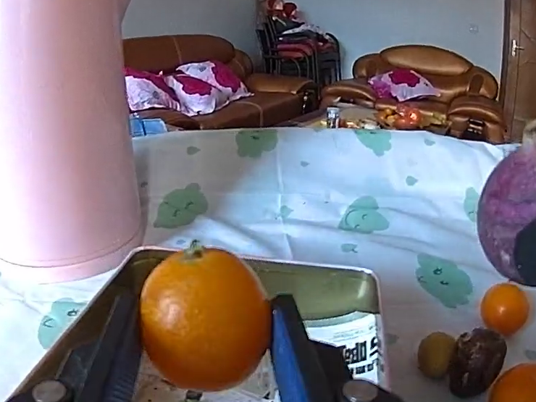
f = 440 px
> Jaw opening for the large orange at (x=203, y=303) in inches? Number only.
1.3
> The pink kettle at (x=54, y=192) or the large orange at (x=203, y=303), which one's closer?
large orange
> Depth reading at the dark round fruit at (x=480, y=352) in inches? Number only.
7.2
